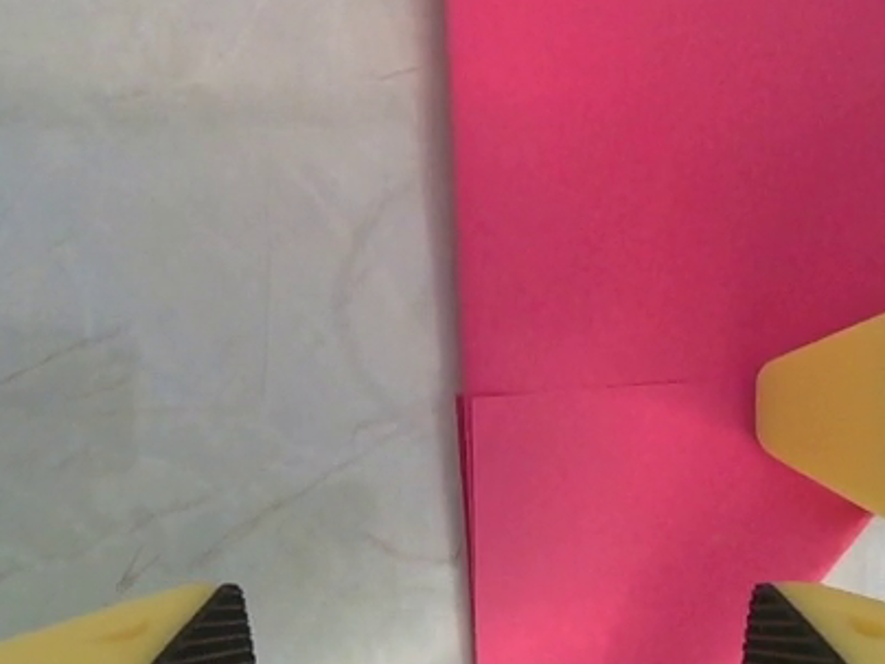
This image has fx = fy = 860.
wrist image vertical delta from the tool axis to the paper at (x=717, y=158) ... up by 2.4 cm
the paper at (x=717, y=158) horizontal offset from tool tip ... right by 4.4 cm
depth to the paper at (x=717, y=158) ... 16.8 cm
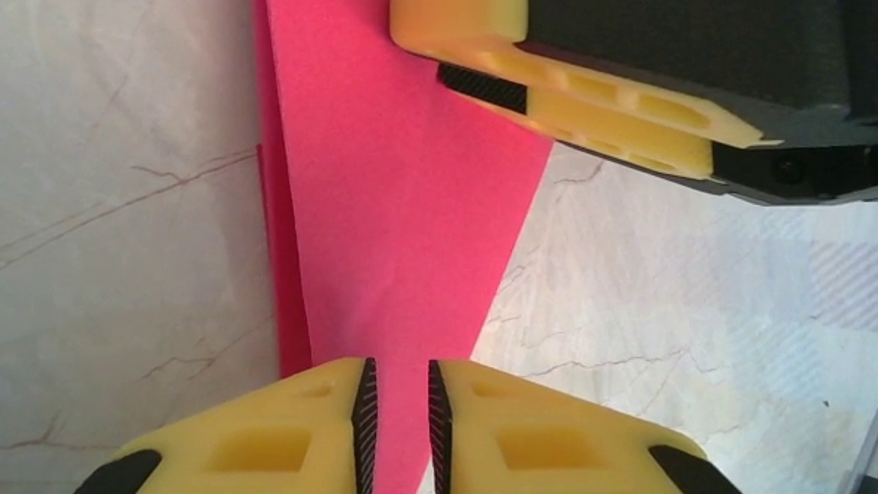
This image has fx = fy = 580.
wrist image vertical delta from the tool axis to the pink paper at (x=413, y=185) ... up by 1.6 cm
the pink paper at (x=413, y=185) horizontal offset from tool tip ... right by 0.3 cm
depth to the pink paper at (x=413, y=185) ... 12.2 cm
